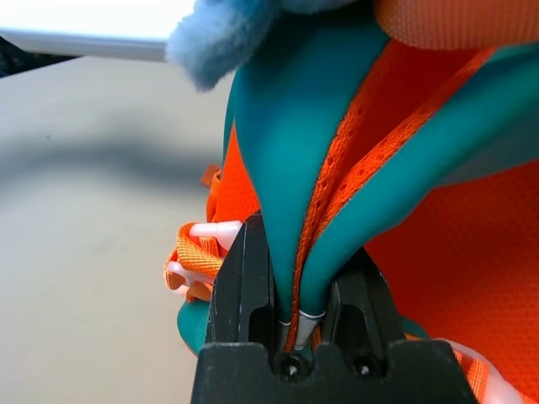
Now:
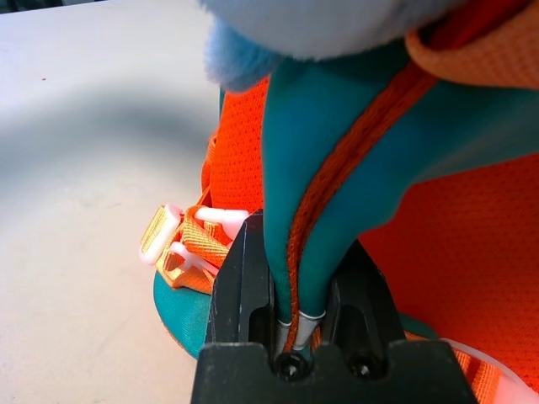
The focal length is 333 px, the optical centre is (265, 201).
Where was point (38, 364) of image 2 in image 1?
[53, 379]
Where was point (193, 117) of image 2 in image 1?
[187, 144]
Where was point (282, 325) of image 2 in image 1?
moved
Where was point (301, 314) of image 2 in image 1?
moved
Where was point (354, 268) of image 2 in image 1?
on the gripper
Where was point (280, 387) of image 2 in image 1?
on the gripper
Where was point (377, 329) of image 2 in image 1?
on the gripper
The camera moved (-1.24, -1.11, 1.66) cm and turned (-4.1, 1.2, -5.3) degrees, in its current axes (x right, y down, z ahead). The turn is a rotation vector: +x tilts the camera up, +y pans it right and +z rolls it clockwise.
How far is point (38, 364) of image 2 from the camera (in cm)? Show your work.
Match in image 1: (53, 379)
Lens distortion: small
With the camera's turn undone = (53, 379) rotated by (4.1, -1.2, 5.3) degrees = (36, 332)
Parallax in y = 332 − 364 = -32 px
Pixels from centre = 332 − 201 = 131 px
Depth = (focal length × move down − pixels from centre × move ahead) ÷ parallax = (333 × (-1.11) − 131 × 1.66) ÷ (-32) = (-369.63 − 217.46) ÷ (-32) = -587.09 ÷ (-32) = 18.3 cm
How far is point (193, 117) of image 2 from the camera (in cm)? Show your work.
Match in image 1: (187, 144)
Lens distortion: small
With the camera's turn undone = (187, 144) rotated by (4.1, -1.2, 5.3) degrees = (185, 111)
Parallax in x = 185 − 193 = -8 px, too small to triangulate
Depth by eye ≈ 39.2 cm
